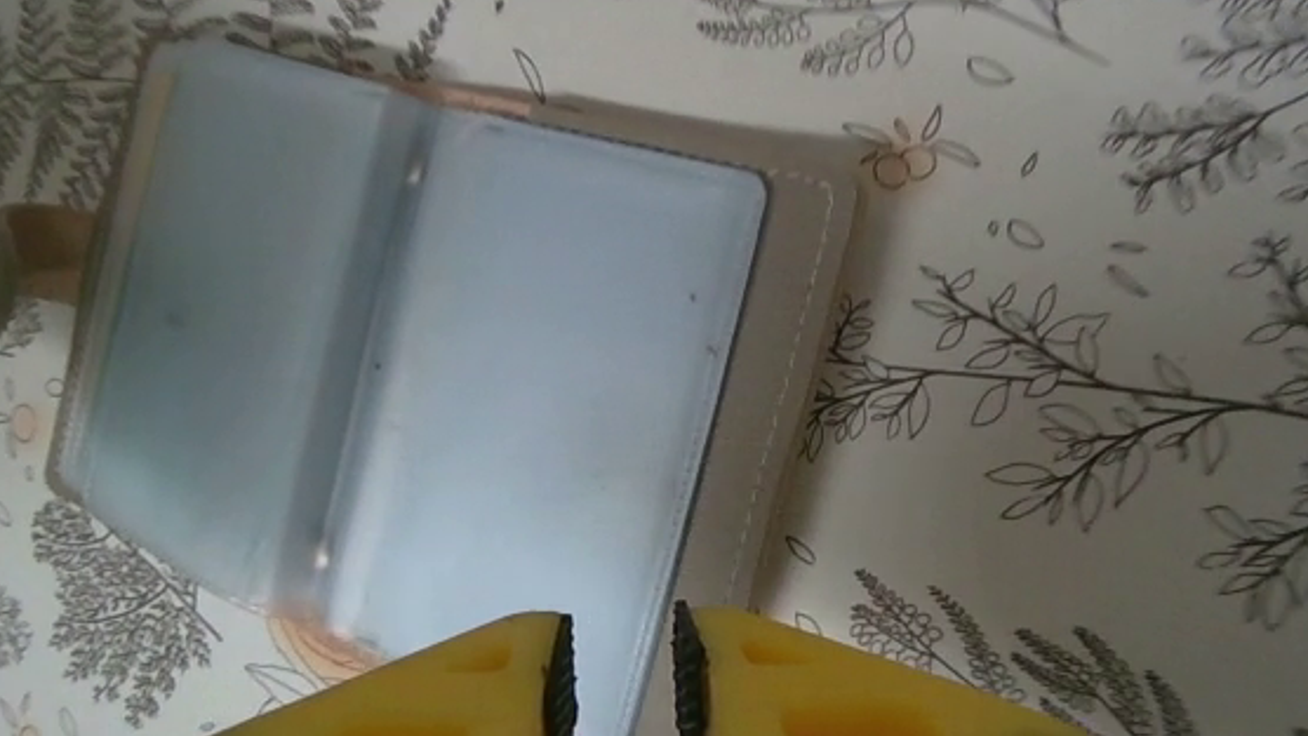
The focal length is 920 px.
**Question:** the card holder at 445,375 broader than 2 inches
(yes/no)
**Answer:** yes

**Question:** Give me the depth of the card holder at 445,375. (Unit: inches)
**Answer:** about 6.0 inches

